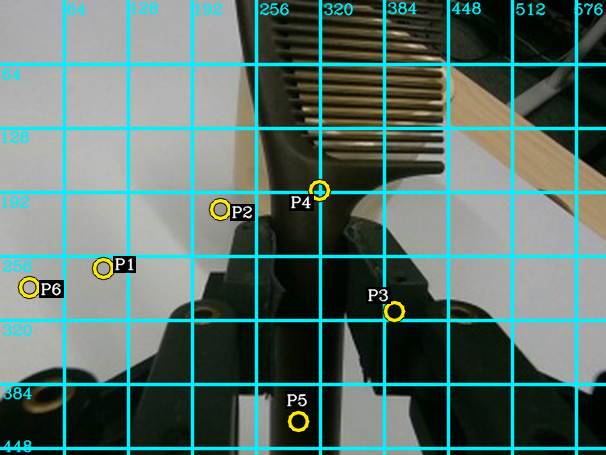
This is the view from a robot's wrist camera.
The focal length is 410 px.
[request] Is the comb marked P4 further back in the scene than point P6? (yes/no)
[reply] No
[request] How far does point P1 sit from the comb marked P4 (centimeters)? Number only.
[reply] 19
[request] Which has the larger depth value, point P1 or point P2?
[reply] point P2
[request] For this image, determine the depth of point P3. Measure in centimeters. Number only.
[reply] 7
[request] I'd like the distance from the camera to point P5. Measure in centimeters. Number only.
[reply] 9
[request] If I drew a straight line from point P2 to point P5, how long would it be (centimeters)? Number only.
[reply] 19
